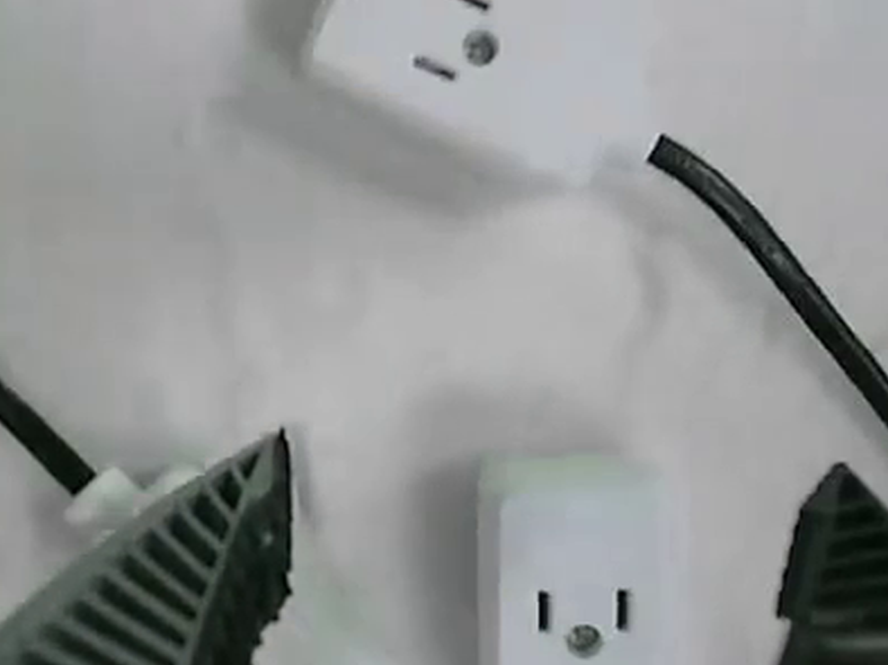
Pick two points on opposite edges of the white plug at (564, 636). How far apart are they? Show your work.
True size ≈ 2.7 cm
Edges: (480, 638), (658, 634)
Size in pixels = √((658 − 480)² + (638 − 634)²) = 178 px
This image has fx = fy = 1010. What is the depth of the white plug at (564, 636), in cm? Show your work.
Depth = focal length × true size ÷ size in pixels = 1010 × 2.7 ÷ 178 = 15.3 cm
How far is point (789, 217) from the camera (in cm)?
18.0
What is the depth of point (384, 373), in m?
0.177
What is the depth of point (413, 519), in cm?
17.7
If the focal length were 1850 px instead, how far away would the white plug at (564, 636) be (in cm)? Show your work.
Depth = focal length × true size ÷ size in pixels = 1850 × 2.7 ÷ 178 = 28.1 cm
